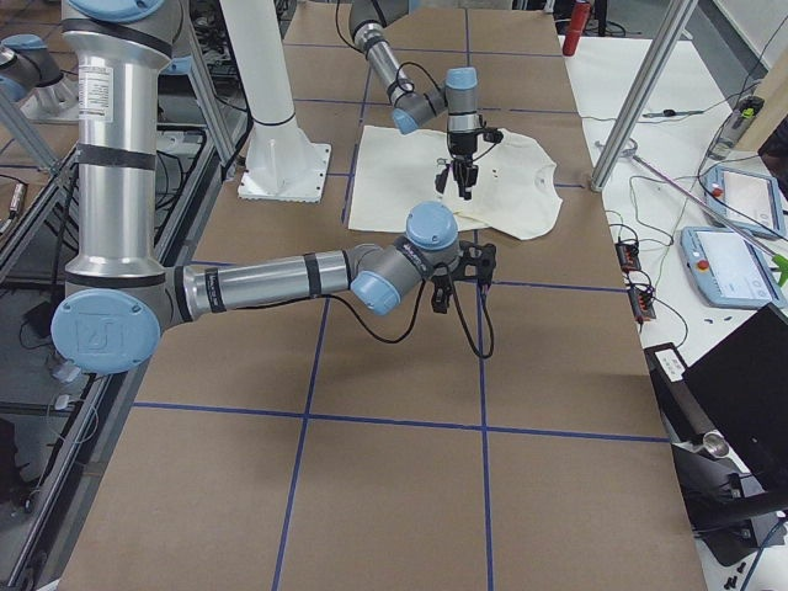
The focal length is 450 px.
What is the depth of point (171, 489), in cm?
93.7
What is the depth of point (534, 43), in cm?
198.0
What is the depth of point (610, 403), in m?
1.043
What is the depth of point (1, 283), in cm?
133.0
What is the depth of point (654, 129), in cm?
180.2
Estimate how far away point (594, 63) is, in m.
2.082
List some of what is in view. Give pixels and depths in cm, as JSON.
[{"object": "red cylinder bottle", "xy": [579, 20], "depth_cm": 198.8}, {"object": "grabber reach tool", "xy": [781, 265], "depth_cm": 131.3}, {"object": "green strap wristwatch", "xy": [666, 112], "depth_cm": 187.0}, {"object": "aluminium frame post", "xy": [677, 21], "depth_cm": 101.1}]
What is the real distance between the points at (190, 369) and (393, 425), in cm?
50.5
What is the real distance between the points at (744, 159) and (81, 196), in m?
2.078
